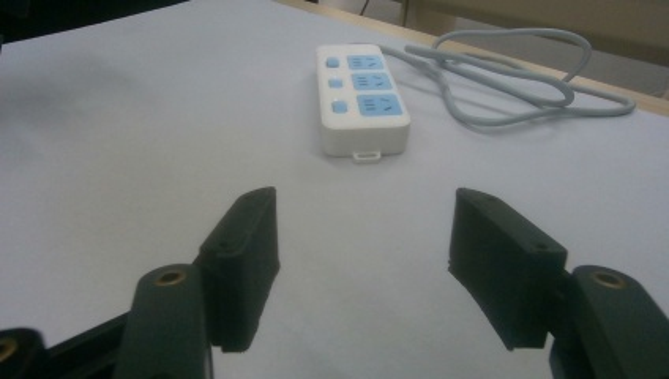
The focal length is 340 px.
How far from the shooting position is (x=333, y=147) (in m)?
0.277

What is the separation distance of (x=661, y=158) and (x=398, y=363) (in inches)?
11.61

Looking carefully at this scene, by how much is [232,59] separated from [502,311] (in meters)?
0.426

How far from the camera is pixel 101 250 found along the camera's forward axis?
0.709 ft

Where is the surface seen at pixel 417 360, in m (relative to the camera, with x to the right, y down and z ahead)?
(0.042, 0.086, 0.171)

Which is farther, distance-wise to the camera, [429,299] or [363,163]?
[363,163]

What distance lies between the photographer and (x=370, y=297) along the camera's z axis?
19.5cm

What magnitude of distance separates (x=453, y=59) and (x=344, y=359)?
0.365 m

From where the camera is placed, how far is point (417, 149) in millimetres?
295

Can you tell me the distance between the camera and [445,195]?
0.255 meters

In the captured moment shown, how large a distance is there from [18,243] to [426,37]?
1.808ft

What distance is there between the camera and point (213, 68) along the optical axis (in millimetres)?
403

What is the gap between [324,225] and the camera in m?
0.234

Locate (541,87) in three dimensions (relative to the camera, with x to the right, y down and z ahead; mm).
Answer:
(233, -114, 382)

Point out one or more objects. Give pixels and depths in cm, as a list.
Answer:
- strip (362, 98): 29.5 cm

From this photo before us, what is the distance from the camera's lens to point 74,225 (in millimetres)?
231

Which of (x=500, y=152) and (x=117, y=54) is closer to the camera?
(x=500, y=152)
